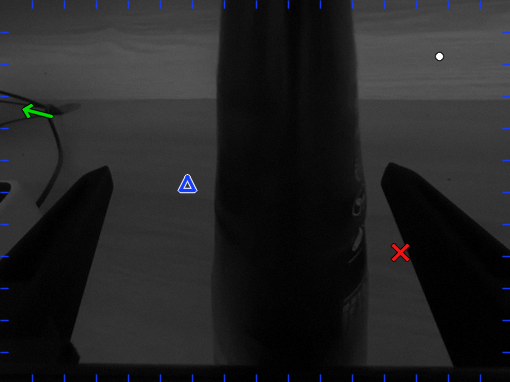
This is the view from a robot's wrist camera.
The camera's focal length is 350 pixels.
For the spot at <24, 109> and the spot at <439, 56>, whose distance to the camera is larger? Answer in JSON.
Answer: {"answer": "spot at <24, 109>"}
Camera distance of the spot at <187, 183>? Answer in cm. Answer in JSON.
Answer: {"answer_cm": 33.1}
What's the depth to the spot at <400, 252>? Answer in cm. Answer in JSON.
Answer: {"answer_cm": 24.1}
